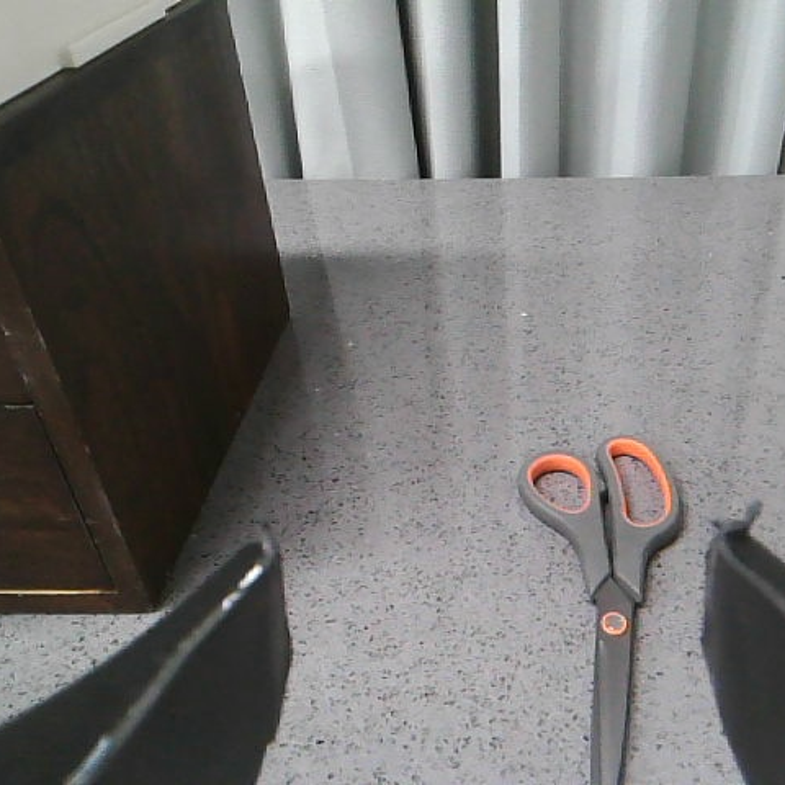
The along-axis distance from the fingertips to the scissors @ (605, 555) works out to 20.5cm.
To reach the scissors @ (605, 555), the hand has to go right.
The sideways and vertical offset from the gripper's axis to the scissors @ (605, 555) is 5.1cm right and 12.8cm down.
